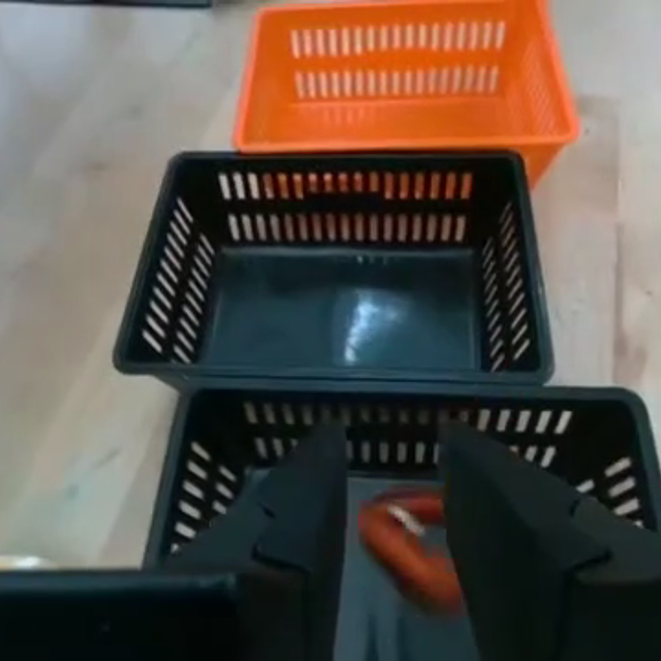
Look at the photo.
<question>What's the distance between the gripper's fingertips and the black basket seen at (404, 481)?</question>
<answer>13.3 cm</answer>
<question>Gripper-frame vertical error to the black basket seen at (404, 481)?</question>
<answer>down by 7.9 cm</answer>
